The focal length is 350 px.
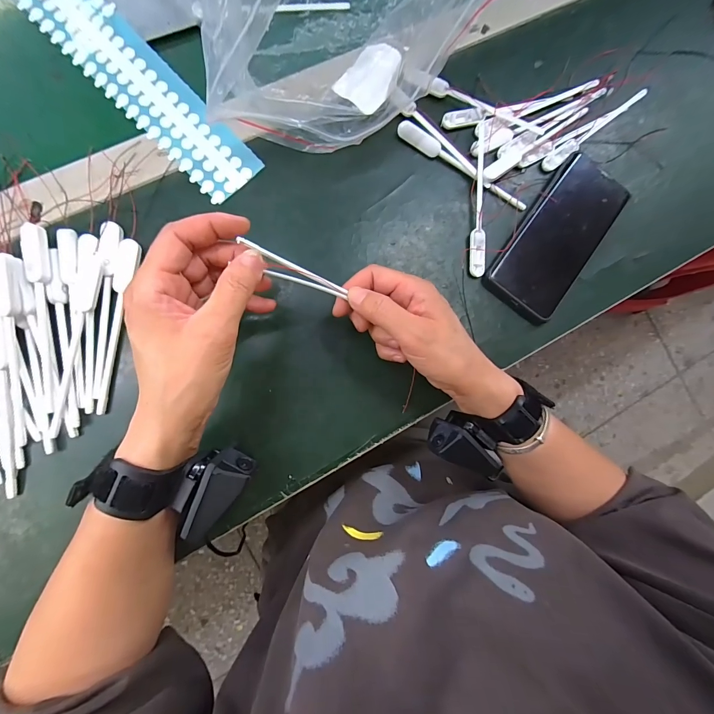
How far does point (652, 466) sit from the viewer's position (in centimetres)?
113.4

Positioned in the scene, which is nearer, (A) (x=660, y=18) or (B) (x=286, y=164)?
(B) (x=286, y=164)

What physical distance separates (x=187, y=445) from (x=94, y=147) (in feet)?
0.912

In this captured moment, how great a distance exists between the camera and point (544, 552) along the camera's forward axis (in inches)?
9.74

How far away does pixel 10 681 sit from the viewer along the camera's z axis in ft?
0.696

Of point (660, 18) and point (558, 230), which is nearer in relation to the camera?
point (558, 230)

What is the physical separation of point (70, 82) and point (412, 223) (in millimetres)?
324

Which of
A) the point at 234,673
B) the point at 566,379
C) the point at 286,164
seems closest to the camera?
the point at 234,673

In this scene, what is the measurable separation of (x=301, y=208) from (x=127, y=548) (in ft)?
0.962

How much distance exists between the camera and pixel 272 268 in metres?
0.242

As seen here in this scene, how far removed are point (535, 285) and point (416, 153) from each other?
0.564 feet

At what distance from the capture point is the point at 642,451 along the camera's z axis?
44.26 inches

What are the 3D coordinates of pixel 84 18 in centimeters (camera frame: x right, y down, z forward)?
(-24.0, -29.8, 30.5)

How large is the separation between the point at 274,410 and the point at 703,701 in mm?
298

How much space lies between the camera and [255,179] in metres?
0.317

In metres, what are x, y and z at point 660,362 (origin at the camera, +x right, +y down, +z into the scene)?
(1.030, 0.018, 1.175)

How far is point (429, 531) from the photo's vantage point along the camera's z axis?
0.283 m

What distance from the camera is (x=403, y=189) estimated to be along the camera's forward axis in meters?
0.332

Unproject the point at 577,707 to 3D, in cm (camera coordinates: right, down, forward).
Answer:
(10.6, 16.9, 16.7)

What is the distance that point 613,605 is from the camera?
207mm

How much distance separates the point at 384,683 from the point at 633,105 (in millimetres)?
544

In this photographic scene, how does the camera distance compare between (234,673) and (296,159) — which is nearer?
(234,673)

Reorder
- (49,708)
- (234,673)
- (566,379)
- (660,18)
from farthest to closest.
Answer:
(566,379) → (660,18) → (234,673) → (49,708)
